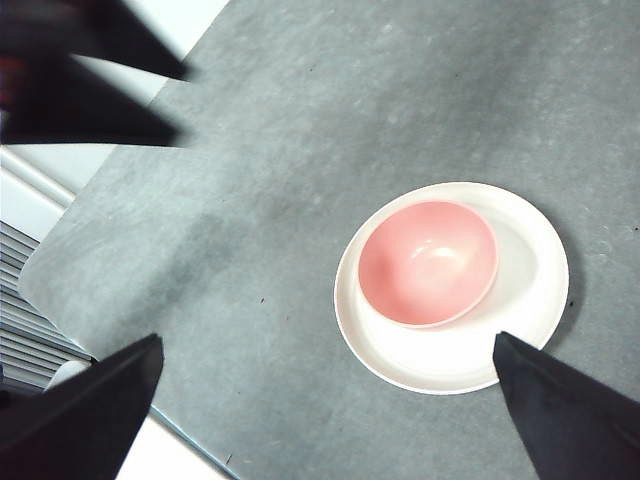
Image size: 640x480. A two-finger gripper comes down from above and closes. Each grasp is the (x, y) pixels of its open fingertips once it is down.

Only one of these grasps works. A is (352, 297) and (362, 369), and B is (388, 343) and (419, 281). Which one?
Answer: B

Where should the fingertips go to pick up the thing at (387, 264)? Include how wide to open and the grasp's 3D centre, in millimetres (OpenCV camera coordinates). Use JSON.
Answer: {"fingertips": [[360, 309], [423, 277]], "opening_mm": 64, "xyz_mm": [57, 50, 404]}

